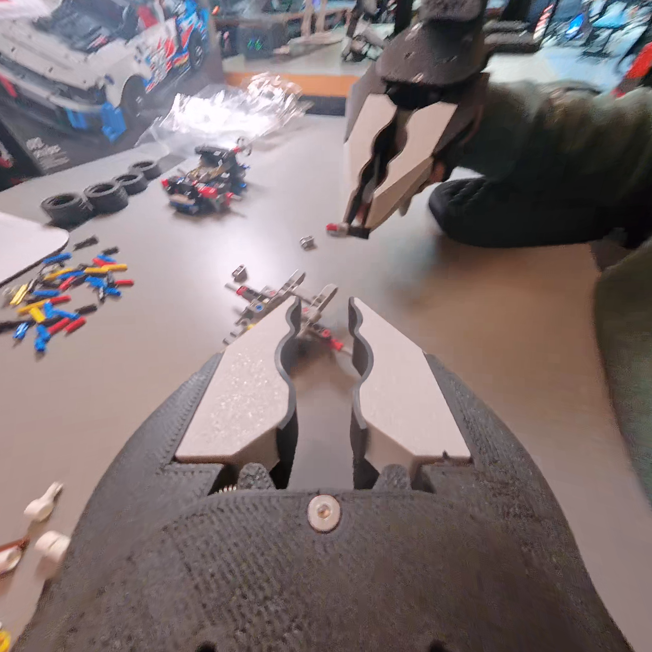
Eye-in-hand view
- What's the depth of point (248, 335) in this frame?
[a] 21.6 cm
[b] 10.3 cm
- [b]
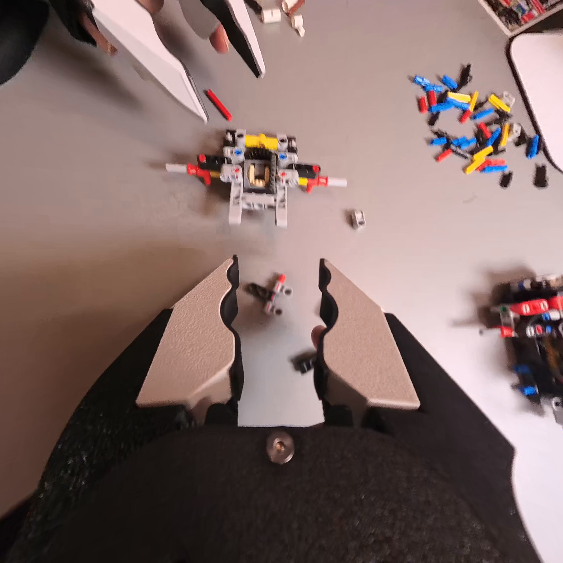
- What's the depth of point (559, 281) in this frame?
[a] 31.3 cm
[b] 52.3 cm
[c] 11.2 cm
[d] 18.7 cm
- [d]
